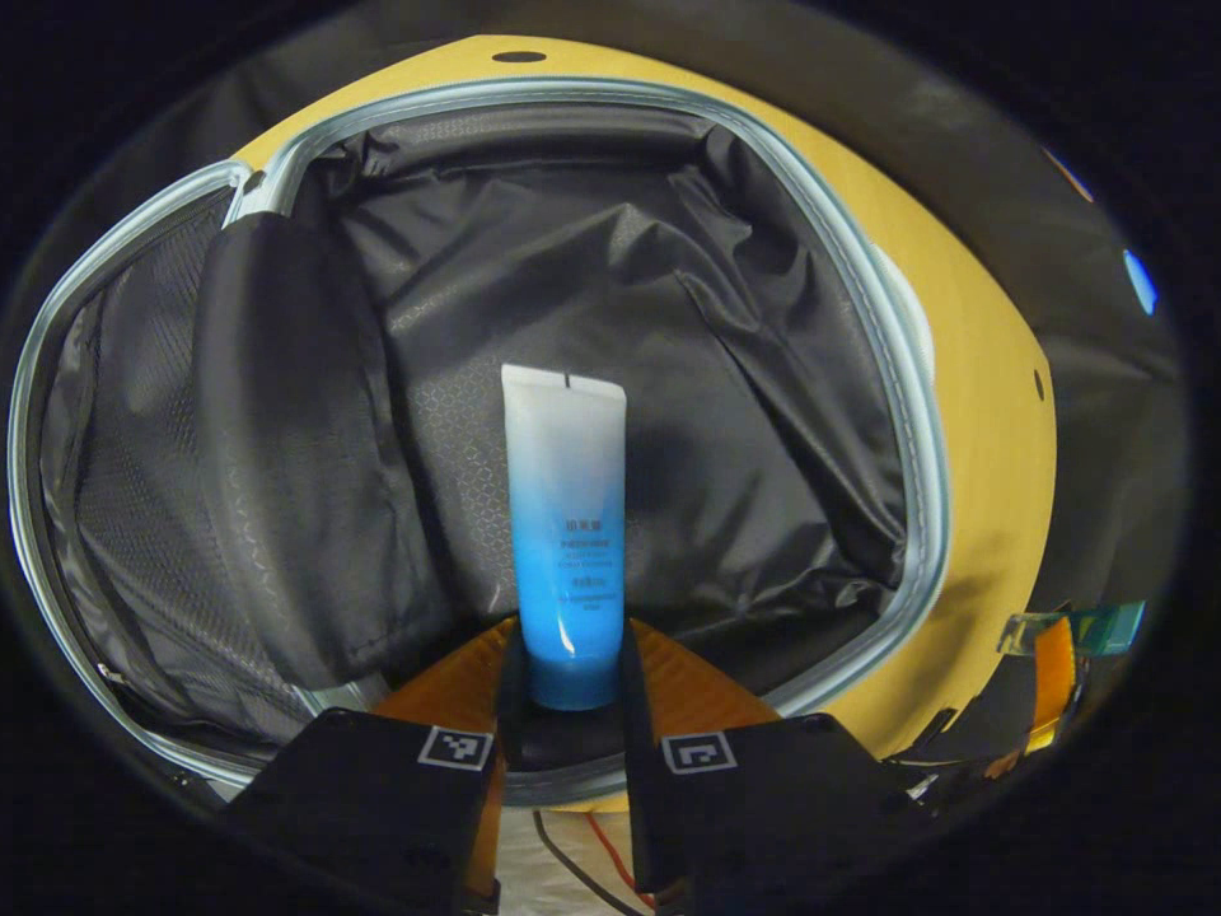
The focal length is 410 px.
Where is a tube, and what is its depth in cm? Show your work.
Pixel: (562, 409)
Edges: (511, 538), (623, 538)
Size in the image = 623 - 511 = 112 px
Actual size: about 3.4 cm
Distance from the camera = focal length * actual size / size in the image = 410 * 3.4 / 112 = 12.4 cm
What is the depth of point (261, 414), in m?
0.075
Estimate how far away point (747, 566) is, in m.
0.164
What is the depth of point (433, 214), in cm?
14.0
